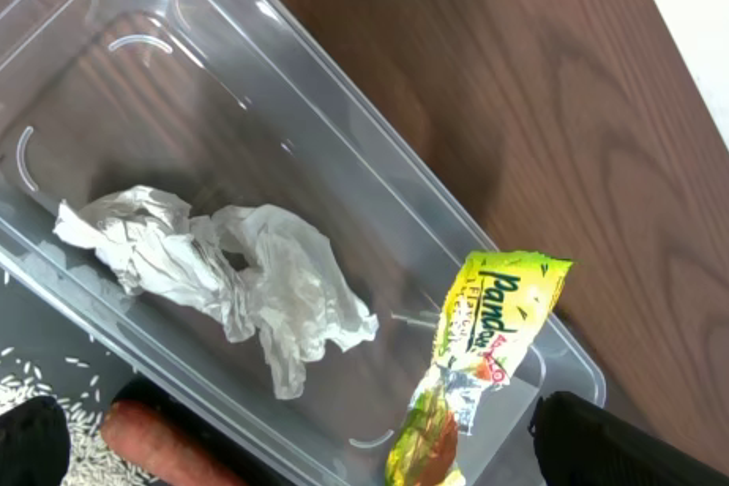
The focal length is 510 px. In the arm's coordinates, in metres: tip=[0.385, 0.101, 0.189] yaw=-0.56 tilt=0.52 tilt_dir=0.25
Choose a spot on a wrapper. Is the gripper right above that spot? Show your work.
Wrapper: pixel (508, 281)
Going straight down, the gripper lands at: (171, 281)
Error right in the image ≈ 0.139 m
Error up in the image ≈ 0.004 m
Image right, in the arm's axes = (cos(yaw), sin(yaw)) = (cos(-0.56), sin(-0.56)) = (0.847, -0.531)
Image up, in the arm's axes = (-sin(yaw), cos(yaw)) = (0.531, 0.847)
Move = error right * image right + error up * image up = 0.139 * (0.847, -0.531) + 0.004 * (0.531, 0.847) = (0.120, -0.070) m
New position = tip + move = (0.385, 0.101) + (0.120, -0.070) = (0.505, 0.031) m
Distance to move = sqrt(0.120^2 + (-0.070)^2) = 0.139 m
Lined up (within 0.02 m)? 0.139 >= 0.02, so no
